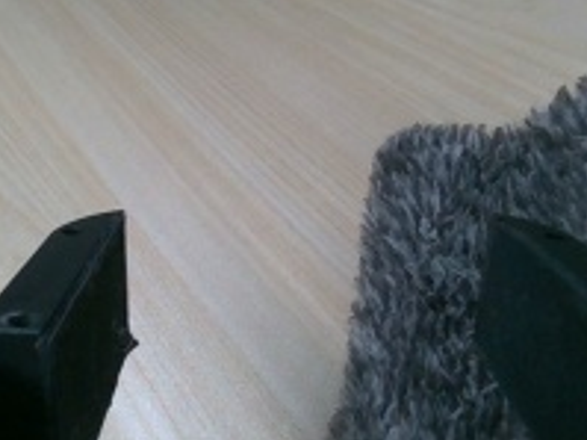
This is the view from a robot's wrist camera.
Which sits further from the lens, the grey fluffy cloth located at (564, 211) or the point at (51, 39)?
the point at (51, 39)
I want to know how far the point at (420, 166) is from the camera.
about 13 centimeters
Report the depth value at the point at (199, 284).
about 17 centimeters
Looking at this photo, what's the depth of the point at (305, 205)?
about 18 centimeters
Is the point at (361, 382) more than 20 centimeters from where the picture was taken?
nope
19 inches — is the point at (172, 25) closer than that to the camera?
yep
